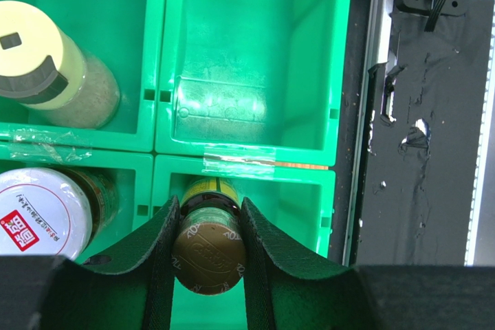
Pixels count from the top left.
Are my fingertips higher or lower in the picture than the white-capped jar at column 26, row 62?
In the picture, the fingertips appear lower than the white-capped jar at column 26, row 62.
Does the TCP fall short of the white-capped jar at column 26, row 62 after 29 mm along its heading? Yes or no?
yes
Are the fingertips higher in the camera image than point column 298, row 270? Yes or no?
Yes.
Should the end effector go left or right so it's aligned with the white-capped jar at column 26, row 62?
I'd say left.
